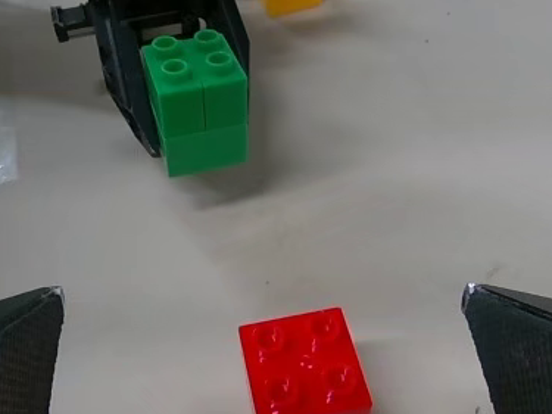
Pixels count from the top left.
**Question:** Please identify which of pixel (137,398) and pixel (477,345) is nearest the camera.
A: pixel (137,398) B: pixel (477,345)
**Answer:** B

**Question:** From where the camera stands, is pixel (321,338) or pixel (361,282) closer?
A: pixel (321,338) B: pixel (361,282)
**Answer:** A

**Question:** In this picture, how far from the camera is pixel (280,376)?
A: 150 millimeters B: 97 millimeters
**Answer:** A

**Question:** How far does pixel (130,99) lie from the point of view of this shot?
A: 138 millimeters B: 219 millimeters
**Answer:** B

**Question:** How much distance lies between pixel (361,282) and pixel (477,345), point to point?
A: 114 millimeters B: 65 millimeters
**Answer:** A

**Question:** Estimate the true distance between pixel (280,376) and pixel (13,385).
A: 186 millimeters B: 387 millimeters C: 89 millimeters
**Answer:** C

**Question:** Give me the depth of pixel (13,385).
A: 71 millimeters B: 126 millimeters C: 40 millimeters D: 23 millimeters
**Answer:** A

